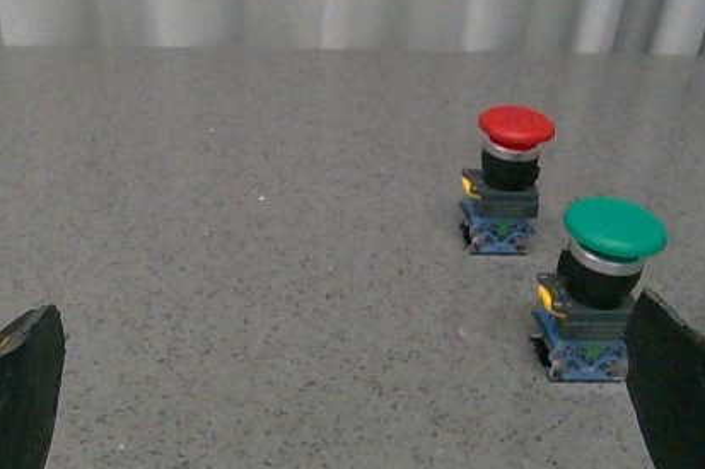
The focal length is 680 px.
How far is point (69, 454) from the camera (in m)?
0.257
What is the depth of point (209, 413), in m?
0.274
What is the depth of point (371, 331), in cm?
31.8
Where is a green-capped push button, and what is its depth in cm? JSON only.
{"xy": [618, 229], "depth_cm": 25.8}
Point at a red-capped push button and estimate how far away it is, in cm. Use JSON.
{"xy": [512, 127], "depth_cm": 33.8}
